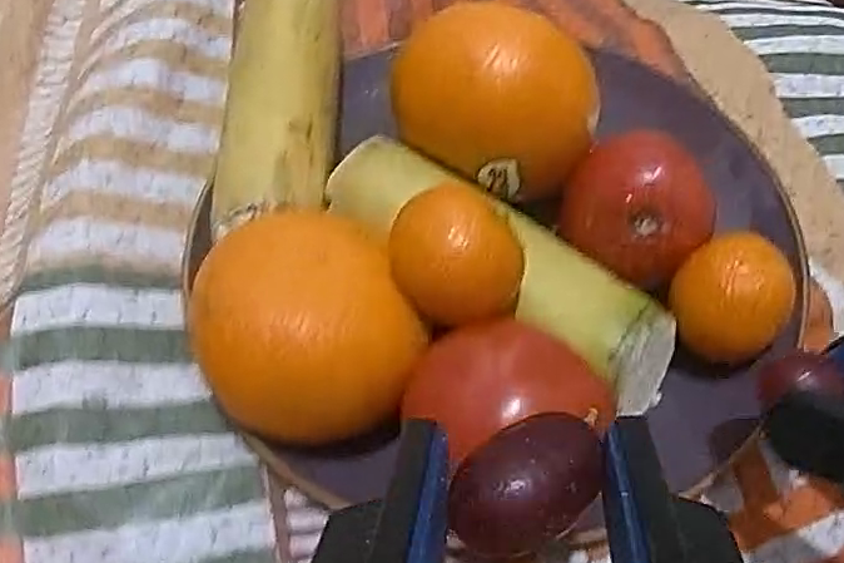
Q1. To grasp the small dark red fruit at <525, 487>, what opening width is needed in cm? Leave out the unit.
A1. 1.9

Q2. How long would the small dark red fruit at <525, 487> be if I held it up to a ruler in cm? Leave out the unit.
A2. 2.7

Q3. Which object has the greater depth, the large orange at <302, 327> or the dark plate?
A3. dark plate

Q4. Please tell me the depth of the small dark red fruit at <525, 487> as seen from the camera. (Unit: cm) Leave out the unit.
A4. 11.0

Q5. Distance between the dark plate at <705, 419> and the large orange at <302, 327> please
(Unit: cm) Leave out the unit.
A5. 11.2

